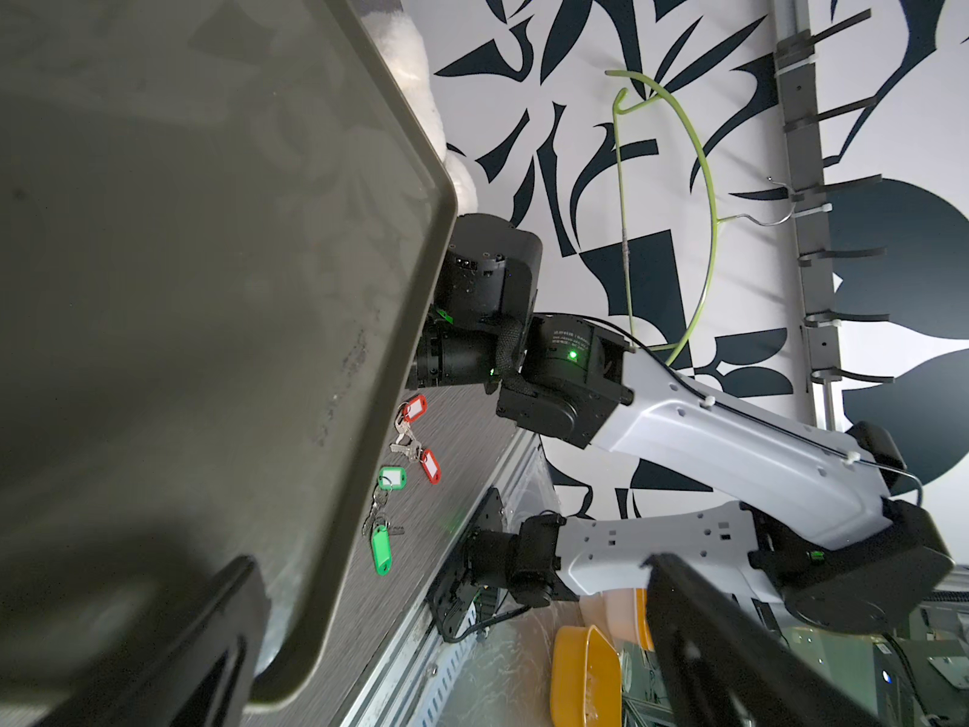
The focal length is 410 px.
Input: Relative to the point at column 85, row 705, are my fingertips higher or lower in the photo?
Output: higher
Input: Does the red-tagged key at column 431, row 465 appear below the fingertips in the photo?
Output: no
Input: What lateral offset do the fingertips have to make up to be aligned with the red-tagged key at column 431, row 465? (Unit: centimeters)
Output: left 2.1cm
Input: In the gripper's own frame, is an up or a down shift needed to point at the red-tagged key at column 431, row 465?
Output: down
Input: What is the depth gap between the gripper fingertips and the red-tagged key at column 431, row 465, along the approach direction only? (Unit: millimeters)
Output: 336mm
